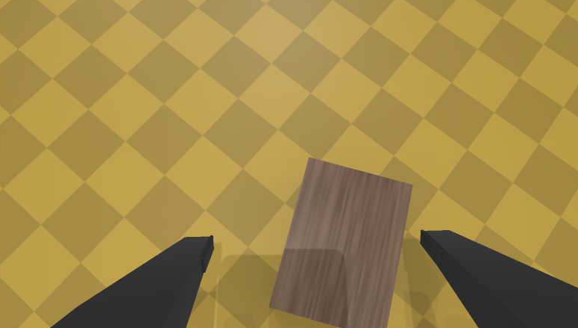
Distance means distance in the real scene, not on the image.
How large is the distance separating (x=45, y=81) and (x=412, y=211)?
0.526ft

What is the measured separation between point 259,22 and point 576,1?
149mm

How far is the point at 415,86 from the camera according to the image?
17.4 cm

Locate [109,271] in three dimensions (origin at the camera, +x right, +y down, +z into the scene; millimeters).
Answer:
(-66, 39, 147)

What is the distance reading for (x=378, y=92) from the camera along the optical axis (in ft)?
0.566

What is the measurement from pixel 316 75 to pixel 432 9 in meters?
0.065

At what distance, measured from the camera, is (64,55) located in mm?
172

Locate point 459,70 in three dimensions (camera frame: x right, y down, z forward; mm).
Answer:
(75, -41, 177)

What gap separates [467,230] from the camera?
156 millimetres

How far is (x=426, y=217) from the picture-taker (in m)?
0.157

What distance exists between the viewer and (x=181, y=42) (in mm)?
176

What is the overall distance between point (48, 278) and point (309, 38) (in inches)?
5.57

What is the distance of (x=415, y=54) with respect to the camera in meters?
0.178

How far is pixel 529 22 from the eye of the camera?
18.6cm

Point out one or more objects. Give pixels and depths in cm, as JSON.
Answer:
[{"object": "block", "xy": [343, 249], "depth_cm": 12.7}]

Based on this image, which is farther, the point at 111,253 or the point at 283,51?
the point at 283,51

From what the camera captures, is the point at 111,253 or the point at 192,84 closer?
the point at 111,253
